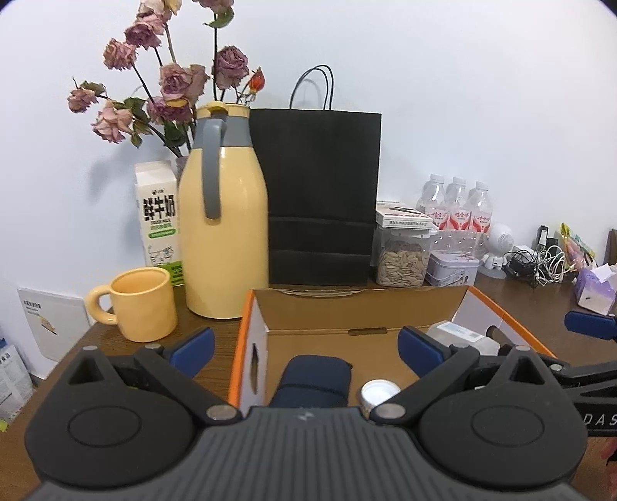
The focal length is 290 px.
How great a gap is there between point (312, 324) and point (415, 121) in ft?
1.600

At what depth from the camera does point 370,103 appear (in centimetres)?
54.5

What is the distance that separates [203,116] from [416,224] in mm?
384

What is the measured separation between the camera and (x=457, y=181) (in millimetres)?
577

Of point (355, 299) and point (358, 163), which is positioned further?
point (358, 163)

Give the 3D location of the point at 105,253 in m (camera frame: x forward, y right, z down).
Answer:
(0.645, -0.549, -0.011)

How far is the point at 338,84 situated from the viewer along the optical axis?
530mm

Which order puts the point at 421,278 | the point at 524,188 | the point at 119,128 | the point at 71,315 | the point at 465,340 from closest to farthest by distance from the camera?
the point at 465,340
the point at 119,128
the point at 421,278
the point at 524,188
the point at 71,315

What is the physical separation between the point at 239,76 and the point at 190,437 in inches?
18.06

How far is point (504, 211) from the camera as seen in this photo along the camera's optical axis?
2.054 feet

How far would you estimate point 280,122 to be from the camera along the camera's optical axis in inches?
18.48

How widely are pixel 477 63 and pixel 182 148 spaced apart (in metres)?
0.711

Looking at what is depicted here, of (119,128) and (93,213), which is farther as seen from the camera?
(93,213)

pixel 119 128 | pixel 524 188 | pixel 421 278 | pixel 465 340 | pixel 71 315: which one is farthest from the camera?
pixel 71 315

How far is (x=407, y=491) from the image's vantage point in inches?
1.39

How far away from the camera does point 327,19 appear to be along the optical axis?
470 millimetres

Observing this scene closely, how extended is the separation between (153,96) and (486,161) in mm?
809

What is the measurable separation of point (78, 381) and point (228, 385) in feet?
0.810

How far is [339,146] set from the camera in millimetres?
475

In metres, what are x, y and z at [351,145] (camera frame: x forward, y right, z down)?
(0.471, 0.077, -0.195)

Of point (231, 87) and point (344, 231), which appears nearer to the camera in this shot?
point (231, 87)

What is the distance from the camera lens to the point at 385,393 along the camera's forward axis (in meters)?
0.261

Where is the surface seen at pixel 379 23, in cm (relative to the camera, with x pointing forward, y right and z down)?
(47.2, 16.2, -52.5)
